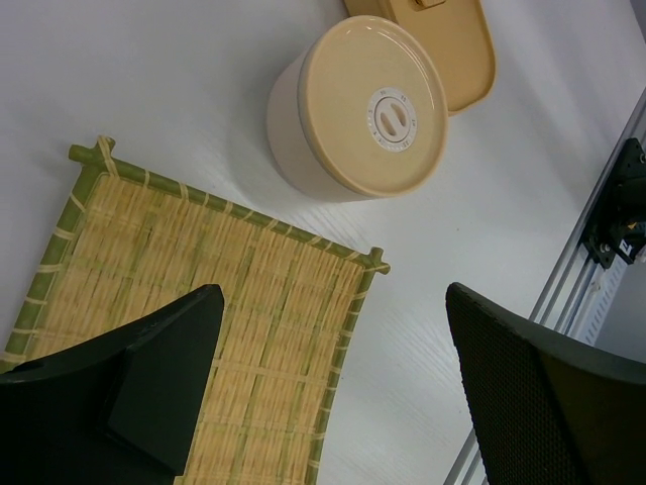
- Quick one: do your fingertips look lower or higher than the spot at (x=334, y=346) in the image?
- higher
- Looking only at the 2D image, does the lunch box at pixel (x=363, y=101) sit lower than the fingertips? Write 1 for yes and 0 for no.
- 0
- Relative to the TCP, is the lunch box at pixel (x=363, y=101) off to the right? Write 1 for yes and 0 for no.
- 1
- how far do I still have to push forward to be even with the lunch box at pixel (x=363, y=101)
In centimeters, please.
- 14.8 centimeters
